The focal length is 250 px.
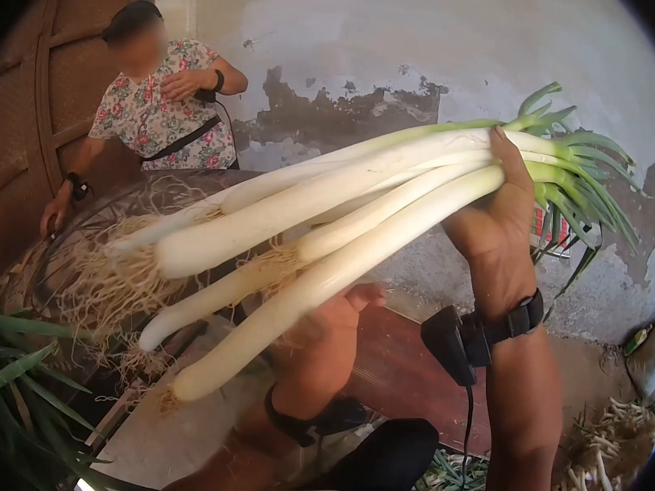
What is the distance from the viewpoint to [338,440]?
2.090ft

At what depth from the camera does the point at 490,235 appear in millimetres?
162

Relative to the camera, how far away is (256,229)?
3.66 inches

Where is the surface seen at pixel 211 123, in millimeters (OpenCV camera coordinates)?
(-415, -443, 762)

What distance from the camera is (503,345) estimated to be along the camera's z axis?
15.1 centimetres

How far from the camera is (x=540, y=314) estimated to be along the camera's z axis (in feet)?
0.475

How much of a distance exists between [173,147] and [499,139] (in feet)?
2.831

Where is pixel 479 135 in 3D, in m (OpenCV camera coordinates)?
(0.117, -0.085, 0.155)

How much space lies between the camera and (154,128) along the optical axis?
1.992 feet

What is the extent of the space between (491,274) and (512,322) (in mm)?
43

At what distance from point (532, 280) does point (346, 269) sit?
158 mm

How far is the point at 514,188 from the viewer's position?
15.1 cm

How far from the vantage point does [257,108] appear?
1057 mm

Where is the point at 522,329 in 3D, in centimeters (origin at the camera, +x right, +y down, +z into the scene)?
(15.1, 6.4, 14.3)

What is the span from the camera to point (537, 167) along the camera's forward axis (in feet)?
0.580
